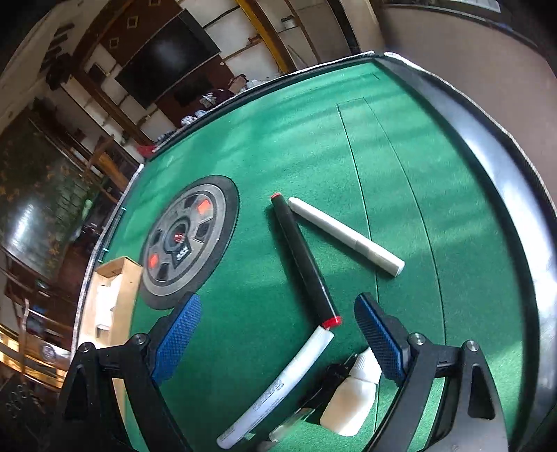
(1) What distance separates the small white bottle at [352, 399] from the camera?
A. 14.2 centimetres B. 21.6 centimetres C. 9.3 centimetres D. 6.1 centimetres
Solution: C.
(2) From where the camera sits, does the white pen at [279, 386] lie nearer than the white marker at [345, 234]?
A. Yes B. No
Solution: A.
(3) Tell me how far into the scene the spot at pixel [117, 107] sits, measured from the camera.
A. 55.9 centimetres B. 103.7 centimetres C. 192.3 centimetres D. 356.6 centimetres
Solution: C.
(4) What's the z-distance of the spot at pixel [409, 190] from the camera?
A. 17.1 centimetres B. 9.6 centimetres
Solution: A.
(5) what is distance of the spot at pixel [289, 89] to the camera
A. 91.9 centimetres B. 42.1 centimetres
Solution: B.
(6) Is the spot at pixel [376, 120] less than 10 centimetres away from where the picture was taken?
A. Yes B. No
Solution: B.
